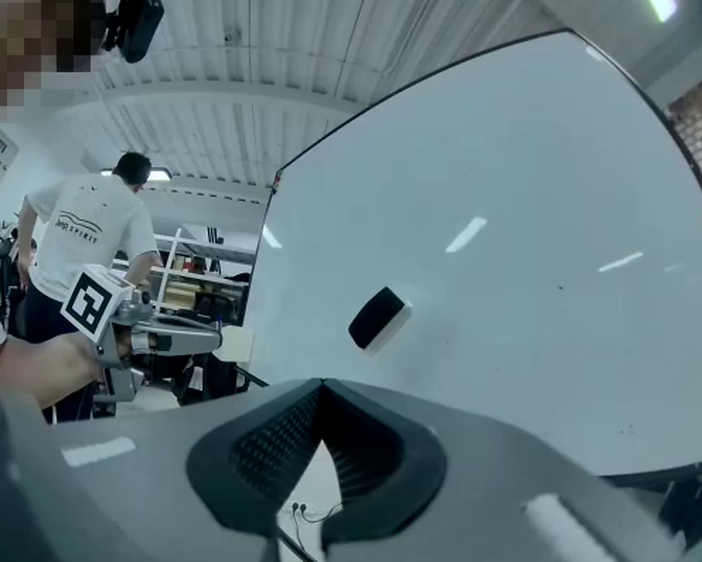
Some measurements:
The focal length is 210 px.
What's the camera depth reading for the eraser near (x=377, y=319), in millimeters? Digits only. 381
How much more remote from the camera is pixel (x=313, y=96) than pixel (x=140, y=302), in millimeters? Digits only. 1650
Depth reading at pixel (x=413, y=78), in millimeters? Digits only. 1665
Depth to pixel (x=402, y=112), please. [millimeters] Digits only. 522
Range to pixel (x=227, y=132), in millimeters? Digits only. 2137
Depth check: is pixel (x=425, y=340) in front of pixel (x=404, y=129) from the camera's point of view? yes
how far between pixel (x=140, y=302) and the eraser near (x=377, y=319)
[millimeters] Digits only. 361
